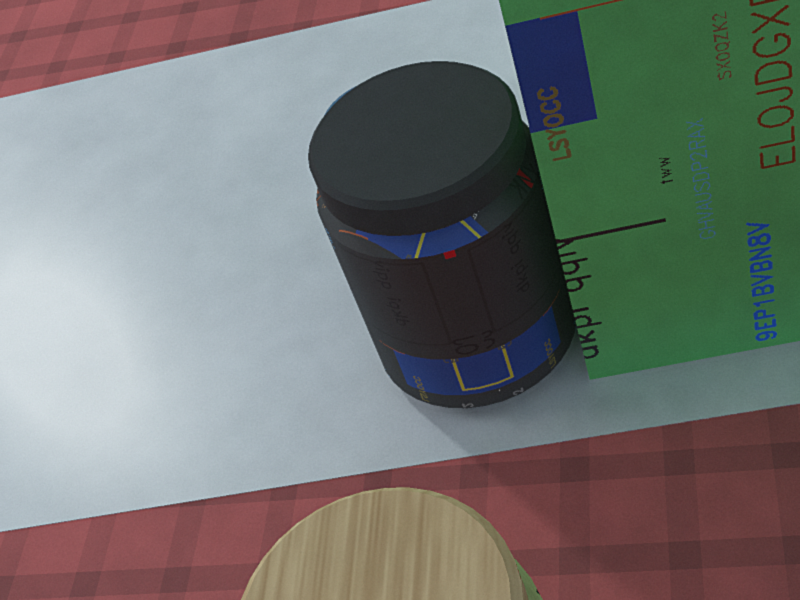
**Question:** Using depth, how far is the point at (785, 51) from the jar seen at (444, 232), in mm? Return JSON.
**Answer:** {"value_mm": 109}

**Question:** Looking at this photo, what's the depth of the jar seen at (444, 232), in mm? Return JSON.
**Answer:** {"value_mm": 381}

**Question:** How long would a straight line from the point at (733, 419) to the point at (116, 82) be, in mm? Return JSON.
**Answer:** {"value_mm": 366}

**Question:** Find the distance between the point at (753, 443) and the camera. Answer in mm. Return JSON.
**Answer:** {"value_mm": 407}

**Question:** Quick one: depth of the point at (116, 82), in mm? Return JSON.
**Answer:** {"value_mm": 636}

**Question:** How far back from the lens is the point at (513, 453), in mm? Return JSON.
**Answer:** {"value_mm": 428}

**Question:** Find the distance between the point at (439, 45) and the camera. Answer in mm. Return JSON.
**Answer:** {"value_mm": 588}

**Question:** how far apart the point at (439, 45) and the point at (428, 519)
Answer in mm. Return JSON.
**Answer:** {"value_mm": 371}

